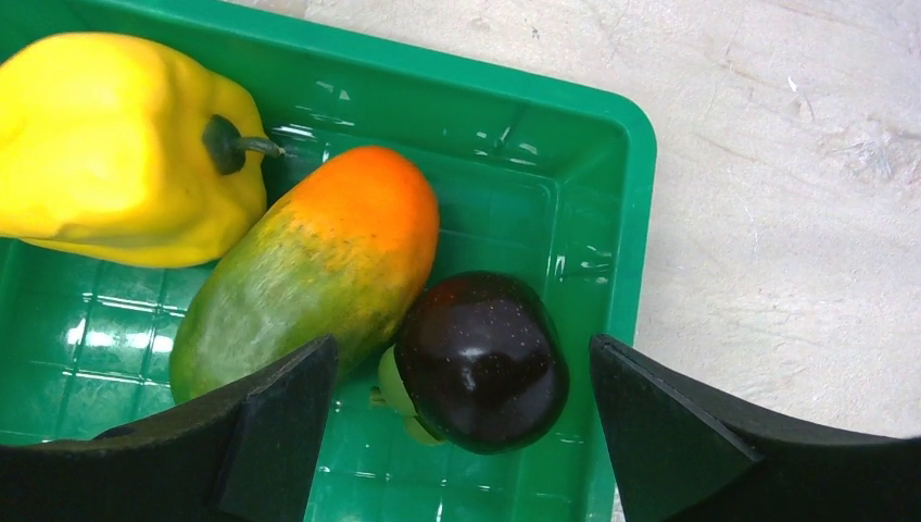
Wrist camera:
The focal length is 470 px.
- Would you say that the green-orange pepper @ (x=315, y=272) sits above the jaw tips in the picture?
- Yes.
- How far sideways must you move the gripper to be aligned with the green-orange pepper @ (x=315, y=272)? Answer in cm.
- Something like 4.6 centimeters to the left.
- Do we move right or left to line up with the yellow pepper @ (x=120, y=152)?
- That's left.
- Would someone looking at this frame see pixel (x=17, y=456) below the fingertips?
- Yes.
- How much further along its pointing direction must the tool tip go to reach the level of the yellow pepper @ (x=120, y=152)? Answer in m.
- Still 0.029 meters.
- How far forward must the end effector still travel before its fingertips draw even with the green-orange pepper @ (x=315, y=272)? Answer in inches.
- About 0.7 inches along the axis.
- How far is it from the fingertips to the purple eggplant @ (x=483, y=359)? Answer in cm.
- It measures 0.7 centimeters.
